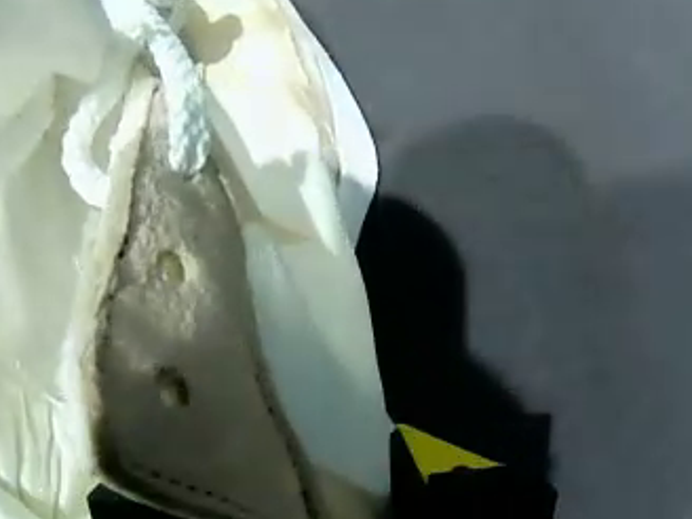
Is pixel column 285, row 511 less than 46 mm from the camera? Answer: No.
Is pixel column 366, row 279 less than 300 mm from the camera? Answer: Yes.
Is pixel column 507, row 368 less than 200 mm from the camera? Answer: Yes.
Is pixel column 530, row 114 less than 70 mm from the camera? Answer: No.
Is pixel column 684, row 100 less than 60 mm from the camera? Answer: No.
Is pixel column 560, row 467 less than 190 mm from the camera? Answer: Yes.
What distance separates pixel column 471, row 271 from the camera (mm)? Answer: 142
